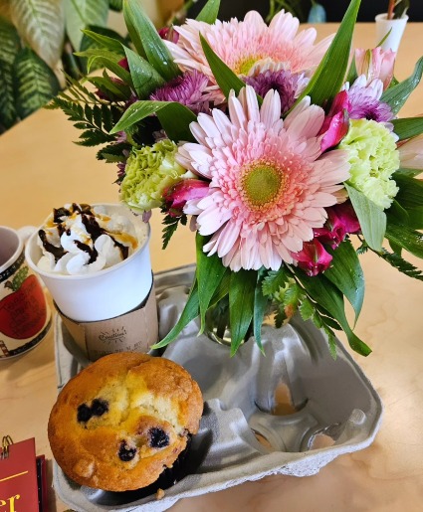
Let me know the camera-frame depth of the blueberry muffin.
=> approximately 0.452 m
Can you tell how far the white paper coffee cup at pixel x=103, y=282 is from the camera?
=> approximately 0.474 m
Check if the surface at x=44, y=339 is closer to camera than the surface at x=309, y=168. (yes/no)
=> no
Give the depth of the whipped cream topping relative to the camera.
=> approximately 0.489 m
